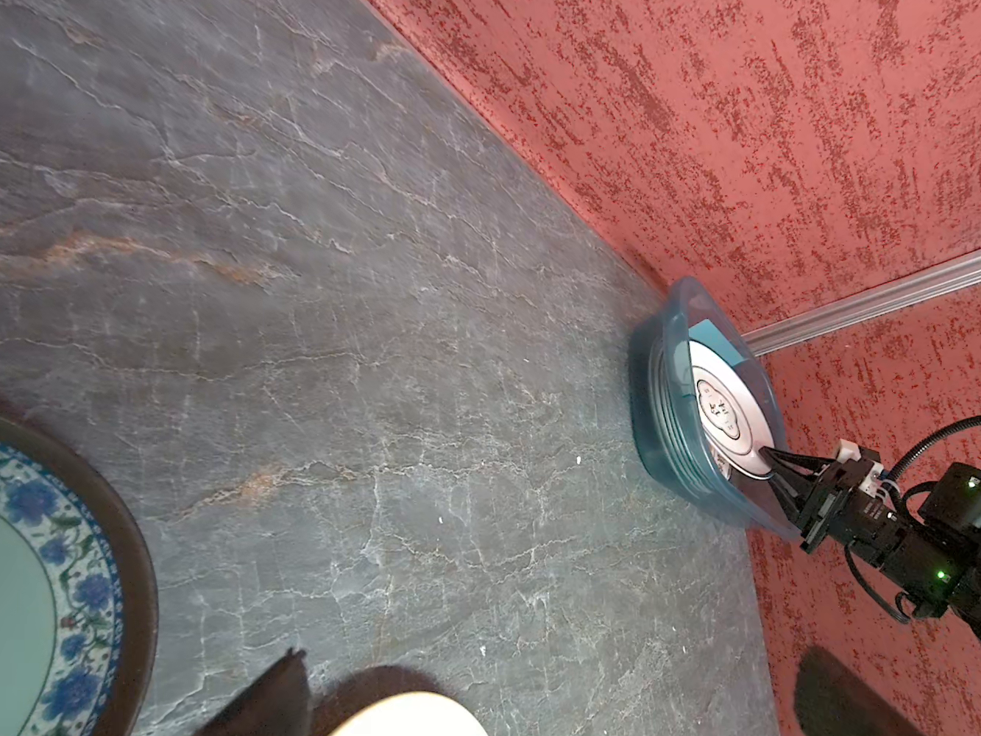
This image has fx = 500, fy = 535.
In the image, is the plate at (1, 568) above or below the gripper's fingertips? above
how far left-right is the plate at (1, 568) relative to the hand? left by 18.0 centimeters
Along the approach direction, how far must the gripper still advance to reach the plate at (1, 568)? 6.2 centimeters
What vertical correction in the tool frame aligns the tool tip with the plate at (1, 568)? down by 3.3 centimeters
